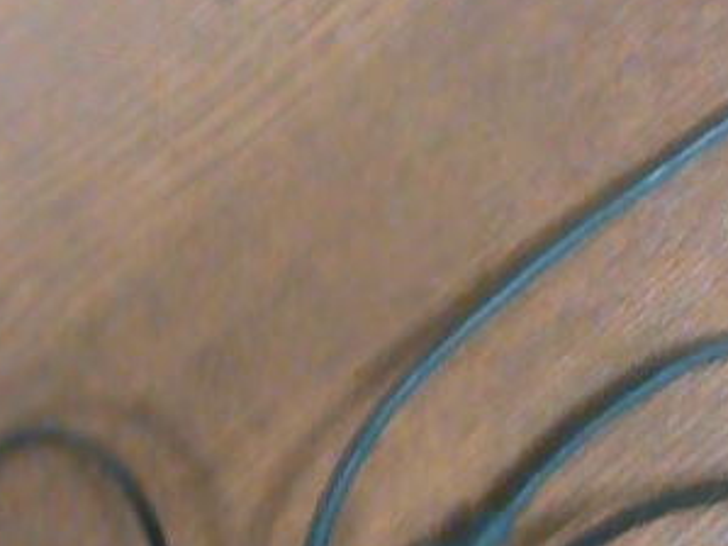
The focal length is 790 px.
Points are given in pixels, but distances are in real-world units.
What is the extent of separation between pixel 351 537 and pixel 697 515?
2.41 inches

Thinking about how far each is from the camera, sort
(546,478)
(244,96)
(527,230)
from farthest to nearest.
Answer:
(244,96) > (527,230) > (546,478)

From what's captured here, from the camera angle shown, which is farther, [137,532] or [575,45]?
[575,45]

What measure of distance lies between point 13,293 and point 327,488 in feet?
0.300

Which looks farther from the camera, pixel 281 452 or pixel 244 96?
pixel 244 96

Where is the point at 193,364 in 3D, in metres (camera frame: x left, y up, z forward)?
(0.037, -0.020, 0.167)

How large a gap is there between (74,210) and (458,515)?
0.378ft

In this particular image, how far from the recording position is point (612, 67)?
0.174 metres

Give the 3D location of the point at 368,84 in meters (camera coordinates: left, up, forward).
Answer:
(-0.001, 0.043, 0.186)

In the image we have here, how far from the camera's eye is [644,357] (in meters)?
0.150

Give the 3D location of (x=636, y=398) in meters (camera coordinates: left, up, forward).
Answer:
(-0.049, -0.023, 0.145)

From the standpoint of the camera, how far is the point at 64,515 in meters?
0.160

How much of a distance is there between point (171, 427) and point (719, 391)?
0.106 m

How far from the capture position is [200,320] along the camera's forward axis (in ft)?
0.561

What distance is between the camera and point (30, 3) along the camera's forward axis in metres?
0.219

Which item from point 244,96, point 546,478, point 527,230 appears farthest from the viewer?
point 244,96

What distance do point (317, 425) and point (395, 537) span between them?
1.05 inches

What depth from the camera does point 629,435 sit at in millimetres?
145

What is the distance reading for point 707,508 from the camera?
13.8cm

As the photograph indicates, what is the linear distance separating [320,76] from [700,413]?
11.0 cm

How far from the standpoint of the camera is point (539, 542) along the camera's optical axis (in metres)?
0.141

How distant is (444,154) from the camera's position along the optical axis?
6.87 inches

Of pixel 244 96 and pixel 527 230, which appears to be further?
pixel 244 96
